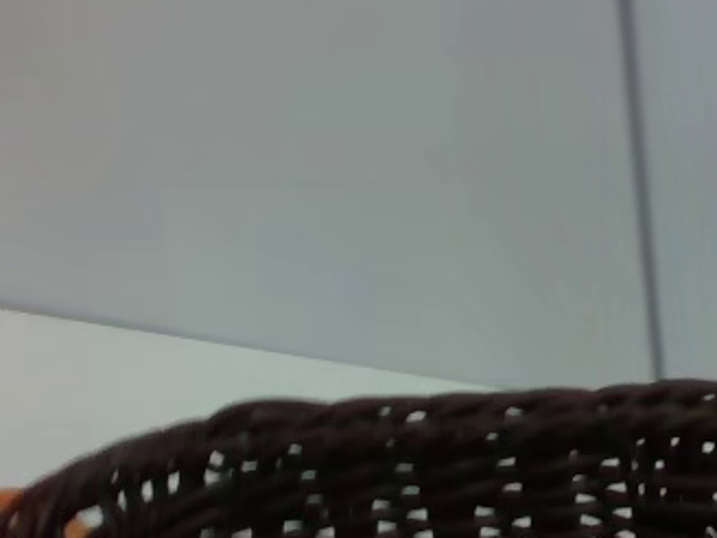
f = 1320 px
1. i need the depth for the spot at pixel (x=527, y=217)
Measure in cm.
51.1 centimetres
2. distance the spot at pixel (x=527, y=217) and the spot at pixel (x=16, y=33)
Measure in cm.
22.9 centimetres
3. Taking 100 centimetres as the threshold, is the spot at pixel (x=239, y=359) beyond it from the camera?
no
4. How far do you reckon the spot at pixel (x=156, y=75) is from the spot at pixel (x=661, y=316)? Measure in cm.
22.6 centimetres
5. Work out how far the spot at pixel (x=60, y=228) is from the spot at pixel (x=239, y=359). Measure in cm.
10.6 centimetres
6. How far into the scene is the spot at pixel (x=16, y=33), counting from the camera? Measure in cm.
57.1 centimetres
